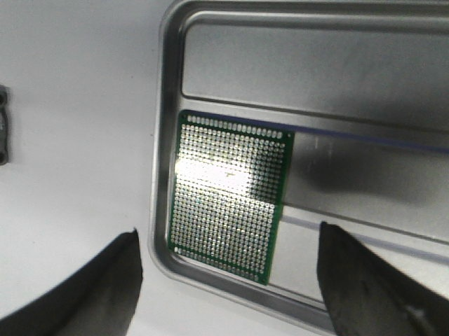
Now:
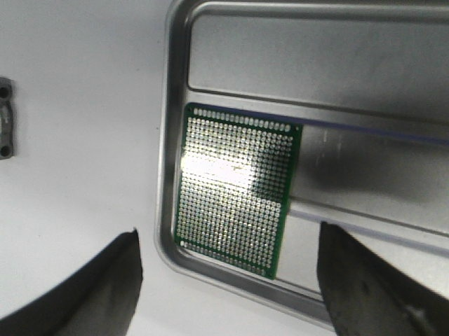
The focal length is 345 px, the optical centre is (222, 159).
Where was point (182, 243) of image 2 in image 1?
[176, 249]
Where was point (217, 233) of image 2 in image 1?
[210, 239]
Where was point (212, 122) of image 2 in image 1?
[206, 129]
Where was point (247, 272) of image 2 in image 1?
[240, 278]
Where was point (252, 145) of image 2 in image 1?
[245, 152]
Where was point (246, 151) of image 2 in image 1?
[239, 158]
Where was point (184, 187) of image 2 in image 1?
[178, 193]
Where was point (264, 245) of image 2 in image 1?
[257, 251]
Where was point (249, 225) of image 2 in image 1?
[242, 231]
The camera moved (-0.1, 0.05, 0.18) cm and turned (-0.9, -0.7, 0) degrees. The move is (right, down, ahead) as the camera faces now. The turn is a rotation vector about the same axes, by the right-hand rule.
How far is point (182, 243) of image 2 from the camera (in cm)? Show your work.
Same point in image 1: (176, 249)
Lens distortion: small
Without the rotation = (176, 249) rotated by (0.9, 0.7, 0) degrees = (180, 243)
Parallax in x = 180 - 182 = -2 px, too small to triangulate
Depth by eye ≈ 19.6 cm
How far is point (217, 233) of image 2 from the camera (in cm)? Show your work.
Same point in image 1: (210, 239)
Lens distortion: small
Without the rotation = (210, 239) rotated by (0.9, 0.7, 0) degrees = (214, 233)
Parallax in x = 214 - 217 = -3 px, too small to triangulate
Depth by eye ≈ 18.5 cm
